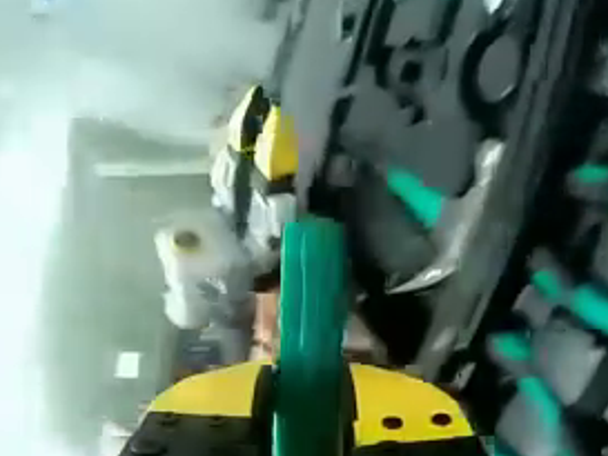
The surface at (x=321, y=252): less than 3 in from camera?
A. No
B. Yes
A
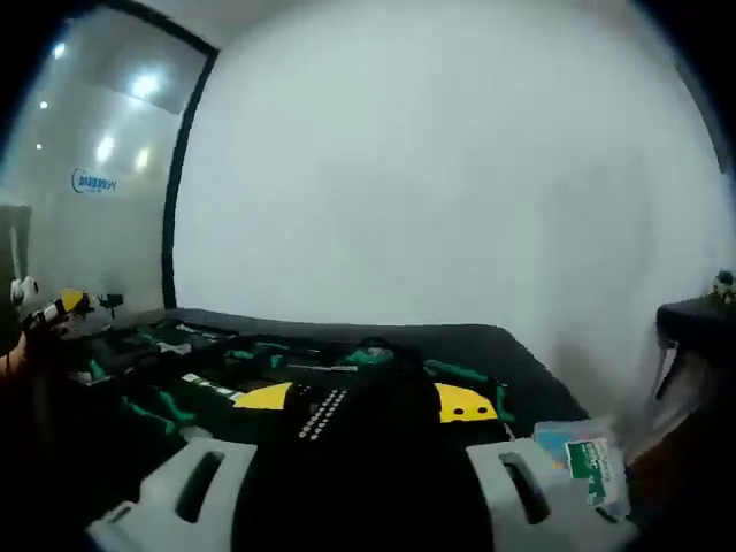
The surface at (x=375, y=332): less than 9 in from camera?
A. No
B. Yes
A
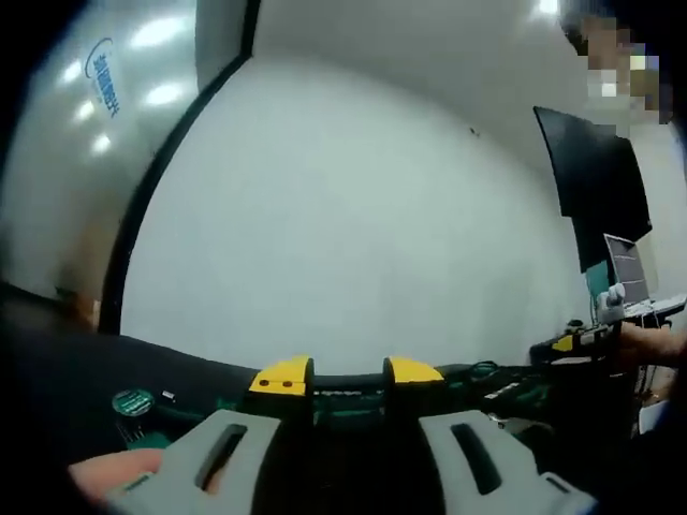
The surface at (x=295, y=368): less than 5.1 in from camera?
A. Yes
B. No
A
